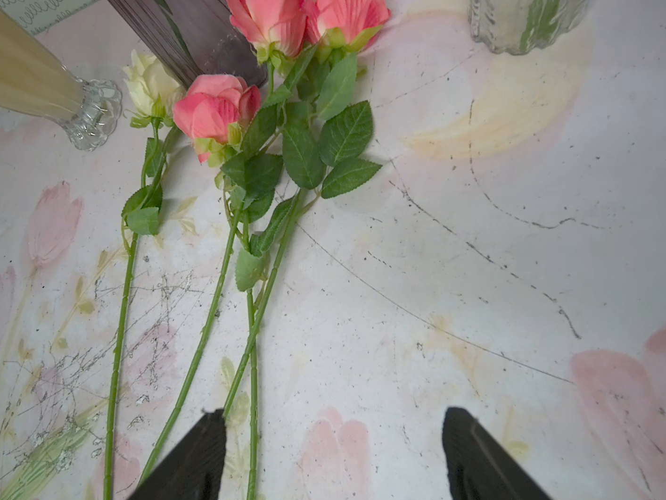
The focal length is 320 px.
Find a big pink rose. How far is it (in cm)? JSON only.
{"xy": [349, 8], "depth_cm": 24.8}
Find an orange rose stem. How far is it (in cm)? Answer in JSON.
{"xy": [233, 224], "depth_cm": 27.4}
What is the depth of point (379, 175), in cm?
25.5
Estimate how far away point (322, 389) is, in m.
0.24
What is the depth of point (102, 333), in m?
0.34
